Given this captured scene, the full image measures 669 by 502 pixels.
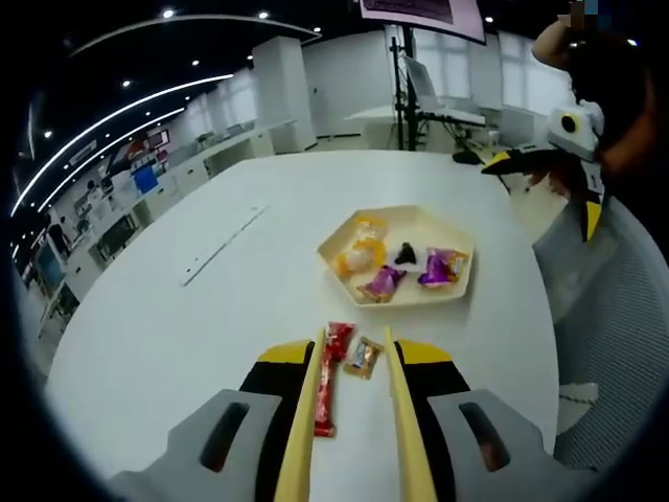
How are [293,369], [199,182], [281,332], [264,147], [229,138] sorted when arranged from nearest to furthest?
[293,369], [281,332], [199,182], [264,147], [229,138]

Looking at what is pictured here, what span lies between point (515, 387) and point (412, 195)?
0.414 meters

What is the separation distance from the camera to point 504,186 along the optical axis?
0.469 meters

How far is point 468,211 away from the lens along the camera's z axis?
391 millimetres

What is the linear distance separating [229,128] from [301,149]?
1678 millimetres

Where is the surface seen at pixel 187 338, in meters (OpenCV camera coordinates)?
(-0.238, 0.131, 0.236)

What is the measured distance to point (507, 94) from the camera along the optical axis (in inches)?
104.28

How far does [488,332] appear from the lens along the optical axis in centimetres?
20.2

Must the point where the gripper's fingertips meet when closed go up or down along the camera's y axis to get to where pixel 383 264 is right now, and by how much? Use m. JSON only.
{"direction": "up", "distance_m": 0.031}

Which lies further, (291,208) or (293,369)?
(291,208)

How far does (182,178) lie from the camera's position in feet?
5.537

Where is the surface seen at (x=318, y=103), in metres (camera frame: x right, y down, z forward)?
(-0.715, -3.170, 4.056)

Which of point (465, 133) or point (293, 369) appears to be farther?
point (465, 133)

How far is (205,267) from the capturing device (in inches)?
14.19

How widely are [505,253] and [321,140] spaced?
505.2 cm

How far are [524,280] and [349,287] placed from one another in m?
0.251

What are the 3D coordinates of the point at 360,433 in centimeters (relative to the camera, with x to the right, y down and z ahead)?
(0.8, 16.5, 14.5)

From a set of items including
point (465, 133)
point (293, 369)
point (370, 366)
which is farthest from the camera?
point (465, 133)

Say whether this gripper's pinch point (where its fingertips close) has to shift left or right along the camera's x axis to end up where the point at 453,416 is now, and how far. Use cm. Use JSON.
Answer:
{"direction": "right", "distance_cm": 3.3}

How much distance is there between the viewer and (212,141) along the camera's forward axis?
361.2 cm

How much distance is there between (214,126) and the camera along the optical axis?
4.429 meters

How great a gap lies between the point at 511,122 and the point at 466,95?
1.938 metres

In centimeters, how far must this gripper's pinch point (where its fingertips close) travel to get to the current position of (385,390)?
10.6

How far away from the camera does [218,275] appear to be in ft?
1.105

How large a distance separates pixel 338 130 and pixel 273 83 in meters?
1.792

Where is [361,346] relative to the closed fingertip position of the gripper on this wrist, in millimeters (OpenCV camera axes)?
(13, 53, 92)

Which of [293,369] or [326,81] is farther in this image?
[326,81]
